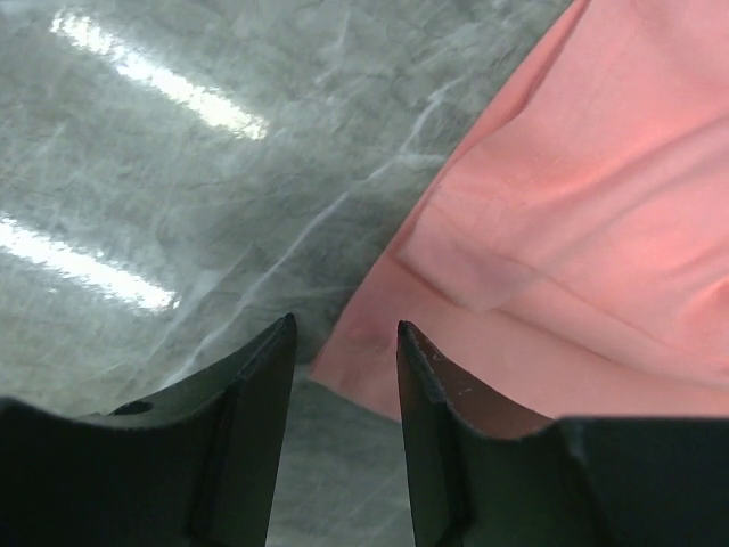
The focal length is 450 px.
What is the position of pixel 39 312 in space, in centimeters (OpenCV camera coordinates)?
(-9.8, 1.1, 13.3)

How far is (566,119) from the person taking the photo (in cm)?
16.1

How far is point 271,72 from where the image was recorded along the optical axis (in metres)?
0.135

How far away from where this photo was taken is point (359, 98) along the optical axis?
142 mm

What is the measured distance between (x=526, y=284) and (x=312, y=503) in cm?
11.7

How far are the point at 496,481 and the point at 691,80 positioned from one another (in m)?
0.191

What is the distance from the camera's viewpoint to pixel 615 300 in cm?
17.9

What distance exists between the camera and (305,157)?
0.142 meters

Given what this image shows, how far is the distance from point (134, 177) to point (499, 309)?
0.133m

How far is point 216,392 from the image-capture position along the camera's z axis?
0.083 metres

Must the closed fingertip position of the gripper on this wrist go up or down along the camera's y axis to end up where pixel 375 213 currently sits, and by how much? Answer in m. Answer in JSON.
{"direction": "up", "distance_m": 0.039}

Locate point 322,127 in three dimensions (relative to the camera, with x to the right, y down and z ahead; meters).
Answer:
(-0.013, -0.047, 0.142)

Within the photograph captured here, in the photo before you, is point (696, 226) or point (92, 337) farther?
point (696, 226)

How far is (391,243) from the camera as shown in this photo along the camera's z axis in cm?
15.5

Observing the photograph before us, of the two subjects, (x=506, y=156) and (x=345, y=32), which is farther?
(x=506, y=156)

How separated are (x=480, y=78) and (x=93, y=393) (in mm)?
165

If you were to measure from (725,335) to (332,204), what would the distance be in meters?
0.169

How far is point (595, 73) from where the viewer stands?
0.524ft

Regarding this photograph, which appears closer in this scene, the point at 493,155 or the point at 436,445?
the point at 436,445

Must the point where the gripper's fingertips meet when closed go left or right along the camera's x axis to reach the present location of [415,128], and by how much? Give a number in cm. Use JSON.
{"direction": "right", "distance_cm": 2.3}

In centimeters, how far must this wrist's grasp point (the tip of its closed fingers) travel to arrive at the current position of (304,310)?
1.6

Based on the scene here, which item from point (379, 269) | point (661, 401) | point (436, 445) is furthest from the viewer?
point (661, 401)

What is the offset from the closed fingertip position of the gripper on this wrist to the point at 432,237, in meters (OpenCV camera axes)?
(0.030, -0.031, 0.009)

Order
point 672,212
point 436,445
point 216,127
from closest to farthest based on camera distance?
point 436,445, point 216,127, point 672,212

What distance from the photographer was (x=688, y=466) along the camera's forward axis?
31mm

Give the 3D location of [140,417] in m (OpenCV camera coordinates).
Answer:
(-0.033, 0.021, 0.065)

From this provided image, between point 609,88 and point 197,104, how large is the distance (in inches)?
5.69
